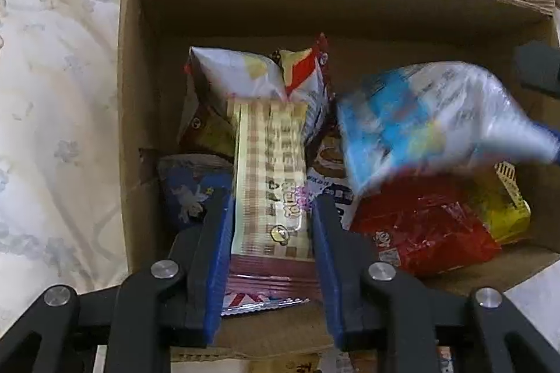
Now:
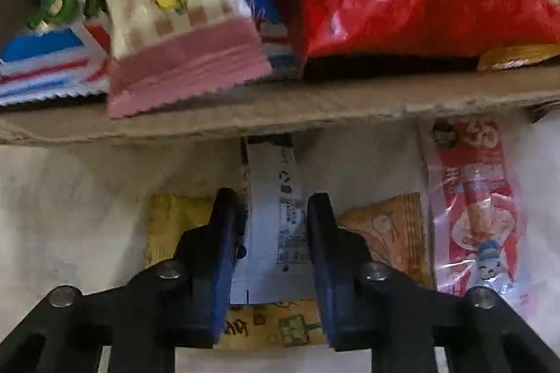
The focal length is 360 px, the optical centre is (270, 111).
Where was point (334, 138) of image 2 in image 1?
hidden
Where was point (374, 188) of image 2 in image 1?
hidden
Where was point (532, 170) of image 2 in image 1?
hidden
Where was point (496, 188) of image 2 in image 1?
hidden
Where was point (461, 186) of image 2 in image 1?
hidden
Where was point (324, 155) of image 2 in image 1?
hidden
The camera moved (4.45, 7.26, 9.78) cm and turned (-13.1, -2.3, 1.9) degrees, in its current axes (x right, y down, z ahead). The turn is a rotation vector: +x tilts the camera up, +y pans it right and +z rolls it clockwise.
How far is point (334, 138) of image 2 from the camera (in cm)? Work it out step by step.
In image 1: hidden, so can't triangulate
Depth ≈ 14.7 cm
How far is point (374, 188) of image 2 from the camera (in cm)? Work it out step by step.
In image 1: hidden, so can't triangulate
Depth ≈ 14.1 cm
